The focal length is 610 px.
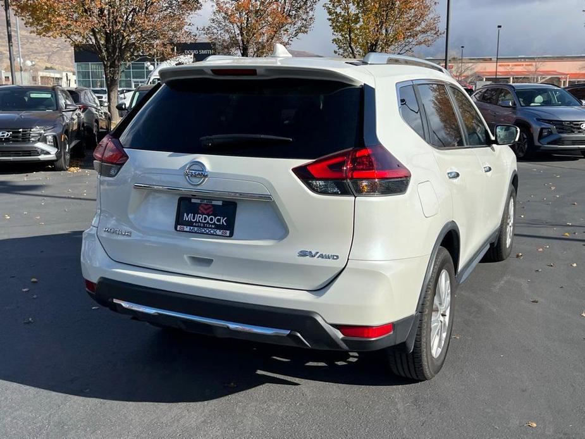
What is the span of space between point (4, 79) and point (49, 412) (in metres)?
71.8

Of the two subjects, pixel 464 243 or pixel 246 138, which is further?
pixel 464 243

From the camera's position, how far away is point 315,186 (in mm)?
2951

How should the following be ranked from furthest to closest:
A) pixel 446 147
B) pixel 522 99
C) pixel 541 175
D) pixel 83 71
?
pixel 83 71 > pixel 522 99 > pixel 541 175 > pixel 446 147

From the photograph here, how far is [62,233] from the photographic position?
7340 millimetres

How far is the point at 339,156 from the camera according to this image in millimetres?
2969

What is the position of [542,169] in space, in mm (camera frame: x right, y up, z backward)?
(5462, 1097, -13398)

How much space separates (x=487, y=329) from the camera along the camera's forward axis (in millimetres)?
4480

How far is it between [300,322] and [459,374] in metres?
1.35

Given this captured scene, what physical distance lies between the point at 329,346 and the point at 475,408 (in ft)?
3.15

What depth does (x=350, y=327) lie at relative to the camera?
9.77 ft

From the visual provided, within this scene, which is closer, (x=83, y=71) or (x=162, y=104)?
(x=162, y=104)

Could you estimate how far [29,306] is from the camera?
16.2ft

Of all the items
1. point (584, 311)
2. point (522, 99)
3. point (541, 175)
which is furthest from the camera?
point (522, 99)

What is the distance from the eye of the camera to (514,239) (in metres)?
7.26

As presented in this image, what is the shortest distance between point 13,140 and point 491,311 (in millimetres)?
10150

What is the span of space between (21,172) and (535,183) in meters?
10.2

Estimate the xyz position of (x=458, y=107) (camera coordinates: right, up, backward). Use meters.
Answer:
(1.25, 0.84, -4.62)

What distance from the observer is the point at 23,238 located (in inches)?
280

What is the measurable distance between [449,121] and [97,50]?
2015 centimetres

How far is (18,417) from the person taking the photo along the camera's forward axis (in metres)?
3.29

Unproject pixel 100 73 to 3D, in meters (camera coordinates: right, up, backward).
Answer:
(-20.41, 15.53, -65.44)
